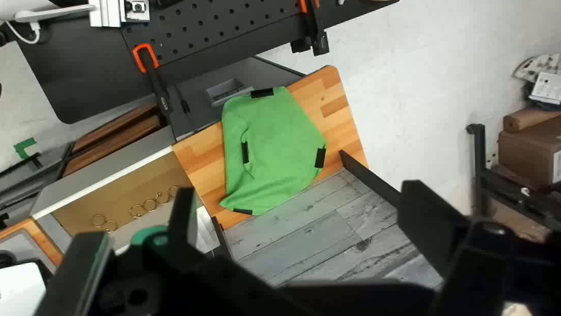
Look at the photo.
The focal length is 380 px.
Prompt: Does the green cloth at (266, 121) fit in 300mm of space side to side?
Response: yes

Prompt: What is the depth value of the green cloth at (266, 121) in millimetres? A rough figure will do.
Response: 807mm

